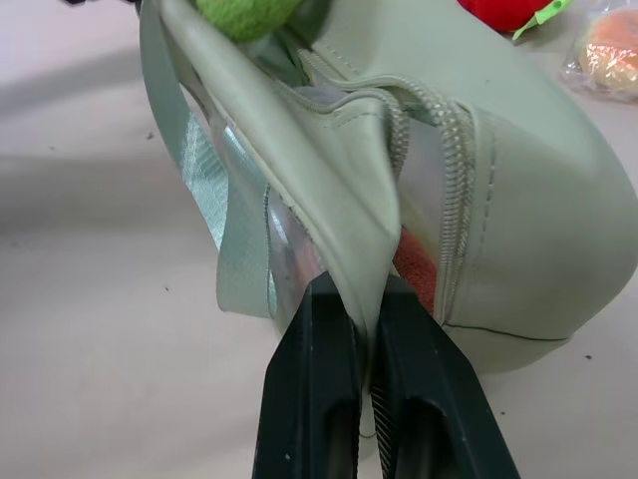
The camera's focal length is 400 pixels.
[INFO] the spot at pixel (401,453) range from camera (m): 0.064
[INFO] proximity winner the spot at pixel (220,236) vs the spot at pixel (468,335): spot at pixel (468,335)
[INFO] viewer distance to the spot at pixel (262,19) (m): 0.103
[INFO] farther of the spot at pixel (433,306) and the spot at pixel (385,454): spot at pixel (433,306)
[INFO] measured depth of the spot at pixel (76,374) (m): 0.202
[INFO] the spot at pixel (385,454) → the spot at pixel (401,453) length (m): 0.005
